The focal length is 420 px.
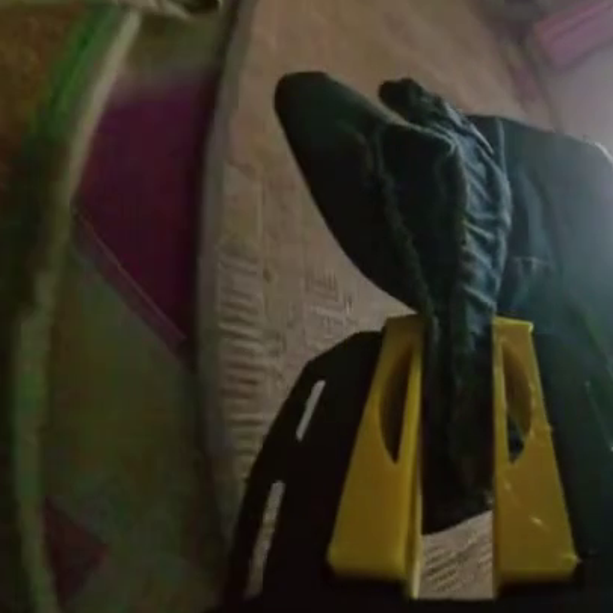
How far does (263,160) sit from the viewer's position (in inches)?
12.46

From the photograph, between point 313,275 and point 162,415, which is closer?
point 162,415

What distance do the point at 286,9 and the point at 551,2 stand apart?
74.15 inches

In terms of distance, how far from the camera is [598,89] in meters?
1.413

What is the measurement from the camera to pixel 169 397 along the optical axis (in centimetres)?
22.8

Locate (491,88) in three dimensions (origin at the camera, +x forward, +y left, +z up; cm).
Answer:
(90.4, -41.7, 54.6)

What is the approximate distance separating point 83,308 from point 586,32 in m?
2.077

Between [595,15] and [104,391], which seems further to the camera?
[595,15]

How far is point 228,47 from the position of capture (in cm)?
33.0

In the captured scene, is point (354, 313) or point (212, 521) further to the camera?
point (354, 313)

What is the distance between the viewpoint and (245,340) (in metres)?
0.259

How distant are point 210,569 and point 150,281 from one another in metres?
0.154

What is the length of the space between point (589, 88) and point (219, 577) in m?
2.076

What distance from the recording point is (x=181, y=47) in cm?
30.2

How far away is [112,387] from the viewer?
21.1 cm

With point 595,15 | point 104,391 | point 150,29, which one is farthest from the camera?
point 595,15

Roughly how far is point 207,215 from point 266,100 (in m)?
0.131

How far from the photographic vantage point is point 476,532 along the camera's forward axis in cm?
33.3

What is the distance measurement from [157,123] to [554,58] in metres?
1.974

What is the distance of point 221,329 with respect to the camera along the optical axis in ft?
0.821

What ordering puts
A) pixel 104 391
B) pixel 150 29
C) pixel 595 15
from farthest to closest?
pixel 595 15, pixel 150 29, pixel 104 391

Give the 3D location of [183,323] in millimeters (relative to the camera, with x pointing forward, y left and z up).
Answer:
(246, 70, -9)

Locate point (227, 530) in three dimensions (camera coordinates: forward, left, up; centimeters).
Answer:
(21.2, 4.8, -11.4)
